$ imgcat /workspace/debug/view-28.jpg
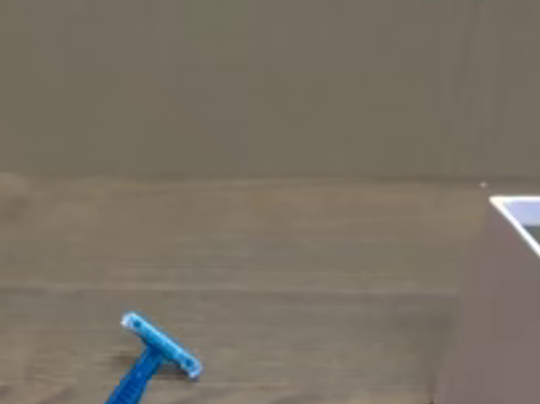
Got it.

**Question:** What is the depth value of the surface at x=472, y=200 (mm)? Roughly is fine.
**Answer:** 625 millimetres from the camera.

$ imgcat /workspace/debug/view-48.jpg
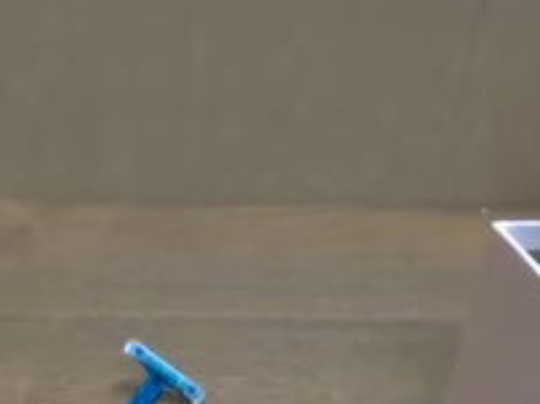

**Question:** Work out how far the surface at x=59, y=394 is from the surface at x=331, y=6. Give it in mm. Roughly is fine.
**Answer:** My estimate is 314 millimetres.

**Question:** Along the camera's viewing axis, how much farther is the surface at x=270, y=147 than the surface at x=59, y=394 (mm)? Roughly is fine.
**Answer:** It's 223 millimetres farther away.

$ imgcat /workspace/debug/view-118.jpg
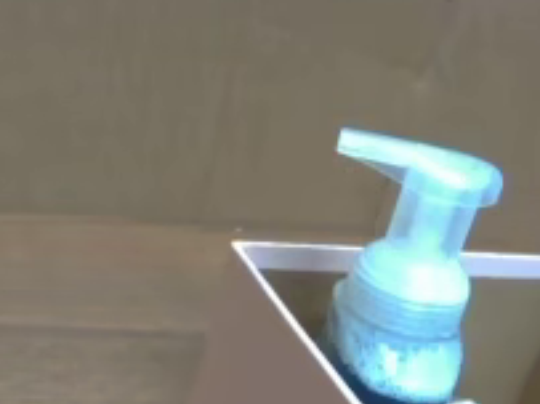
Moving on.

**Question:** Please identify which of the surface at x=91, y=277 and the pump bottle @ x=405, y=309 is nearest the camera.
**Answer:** The pump bottle @ x=405, y=309 is in front.

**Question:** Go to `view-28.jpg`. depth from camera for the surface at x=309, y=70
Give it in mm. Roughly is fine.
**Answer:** Roughly 604 millimetres.

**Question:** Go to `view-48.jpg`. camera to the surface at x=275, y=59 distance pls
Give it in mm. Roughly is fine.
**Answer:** 591 millimetres from the camera.

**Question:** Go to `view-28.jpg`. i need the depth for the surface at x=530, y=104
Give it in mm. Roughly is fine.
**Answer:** Maybe 643 millimetres.

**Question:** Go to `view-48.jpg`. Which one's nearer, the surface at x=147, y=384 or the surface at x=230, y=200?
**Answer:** the surface at x=147, y=384

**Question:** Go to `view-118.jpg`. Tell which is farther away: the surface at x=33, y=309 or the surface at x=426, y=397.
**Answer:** Farther: the surface at x=33, y=309

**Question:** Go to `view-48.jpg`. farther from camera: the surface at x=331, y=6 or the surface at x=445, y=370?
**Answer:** The surface at x=331, y=6 is further away.

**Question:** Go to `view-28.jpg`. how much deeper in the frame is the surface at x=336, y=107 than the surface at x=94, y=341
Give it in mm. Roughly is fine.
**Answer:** It's 201 millimetres deeper.

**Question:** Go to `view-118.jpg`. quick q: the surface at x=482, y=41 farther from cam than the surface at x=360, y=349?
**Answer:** Yes

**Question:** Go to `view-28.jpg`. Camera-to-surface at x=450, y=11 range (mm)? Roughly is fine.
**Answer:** Roughly 604 millimetres from the viewpoint.

